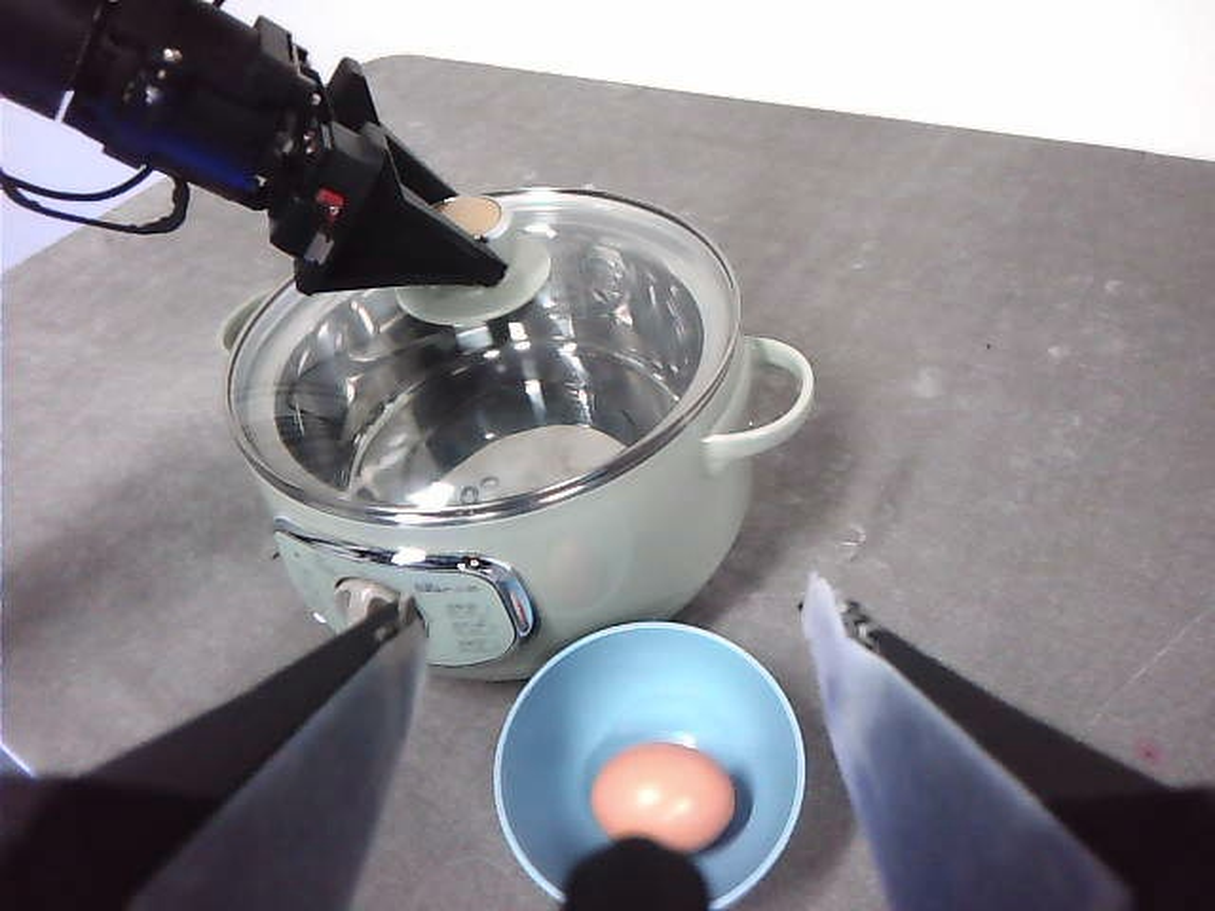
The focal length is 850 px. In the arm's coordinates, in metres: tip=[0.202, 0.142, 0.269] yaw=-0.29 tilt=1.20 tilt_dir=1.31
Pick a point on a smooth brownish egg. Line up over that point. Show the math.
Smooth brownish egg: pixel (663, 794)
Spot straight below the gripper: below the image
Gap right in the image ≈ 0.003 m
Gap up in the image ≈ 0.079 m
Image right, in the arm's axes = (cos(yaw), sin(yaw)) = (cos(-0.29), sin(-0.29)) = (0.958, -0.286)
Image up, in the arm's axes = (-sin(yaw), cos(yaw)) = (0.286, 0.958)
Move = gap right × image right + gap up × image up = 0.003 × (0.958, -0.286) + 0.079 × (0.286, 0.958) = (0.025, 0.075) m
Goal = tip + move = (0.202, 0.142) + (0.025, 0.075) = (0.227, 0.217) m
Length of the move = √(0.025² + 0.075²) = 0.079 m
Lined up to begin with (within 0.02 m)? 0.079 ≥ 0.02, so no
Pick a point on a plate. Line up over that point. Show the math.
Plate: pixel (543, 762)
Spot straight below the gripper: below the image
Gap right in the image ≈ -0.047 m
Gap up in the image ≈ 0.095 m
Image right, in the arm's axes = (cos(yaw), sin(yaw)) = (cos(-0.29), sin(-0.29)) = (0.958, -0.286)
Image up, in the arm's axes = (-sin(yaw), cos(yaw)) = (0.286, 0.958)
Move = gap right × image right + gap up × image up = -0.047 × (0.958, -0.286) + 0.095 × (0.286, 0.958) = (-0.018, 0.104) m
Goal = tip + move = (0.202, 0.142) + (-0.018, 0.104) = (0.184, 0.246) m
Length of the move = √((-0.018)² + 0.104²) = 0.106 m
Lined up to begin with (within 0.02 m)? 0.106 ≥ 0.02, so no
